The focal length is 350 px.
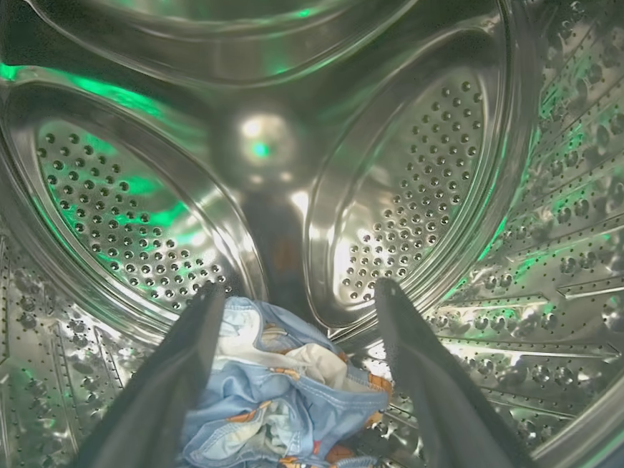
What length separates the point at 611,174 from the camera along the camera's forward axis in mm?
256

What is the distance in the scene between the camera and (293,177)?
1.138 feet

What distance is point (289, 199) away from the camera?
348mm

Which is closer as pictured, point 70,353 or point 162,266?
point 70,353

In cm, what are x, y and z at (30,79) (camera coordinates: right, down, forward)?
(-23.9, -13.1, 29.1)

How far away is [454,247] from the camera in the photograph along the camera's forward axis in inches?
15.64

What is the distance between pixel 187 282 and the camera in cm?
38.3

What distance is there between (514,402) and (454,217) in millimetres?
201

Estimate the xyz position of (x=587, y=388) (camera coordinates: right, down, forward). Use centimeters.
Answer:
(18.3, 10.2, 22.1)

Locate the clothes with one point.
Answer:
(280, 400)

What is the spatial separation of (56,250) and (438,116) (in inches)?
16.08

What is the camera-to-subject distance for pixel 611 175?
0.841 ft

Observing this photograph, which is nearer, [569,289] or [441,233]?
[569,289]

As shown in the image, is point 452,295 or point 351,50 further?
point 452,295

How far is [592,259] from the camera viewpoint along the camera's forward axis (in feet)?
0.845

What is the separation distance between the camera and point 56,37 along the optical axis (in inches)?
11.13

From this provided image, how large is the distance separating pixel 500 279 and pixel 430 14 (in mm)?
252

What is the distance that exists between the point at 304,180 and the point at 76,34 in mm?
227
